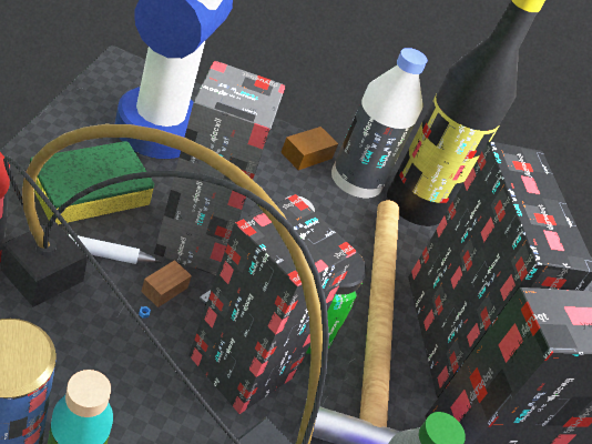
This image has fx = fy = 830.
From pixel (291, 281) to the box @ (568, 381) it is 234 millimetres.
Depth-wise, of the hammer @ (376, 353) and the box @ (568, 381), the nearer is the box.
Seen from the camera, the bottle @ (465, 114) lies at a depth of 880 millimetres.
